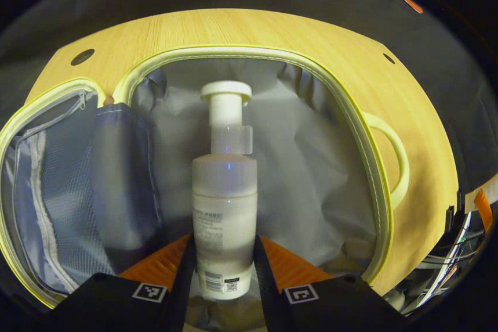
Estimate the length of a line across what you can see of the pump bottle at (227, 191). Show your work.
Actual size ≈ 4.1 cm
Endpoints: (192, 191), (257, 191)
Size in the image = 257 - 192 = 65 px
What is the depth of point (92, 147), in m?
0.120
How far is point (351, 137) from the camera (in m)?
0.157
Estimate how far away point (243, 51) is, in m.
0.160
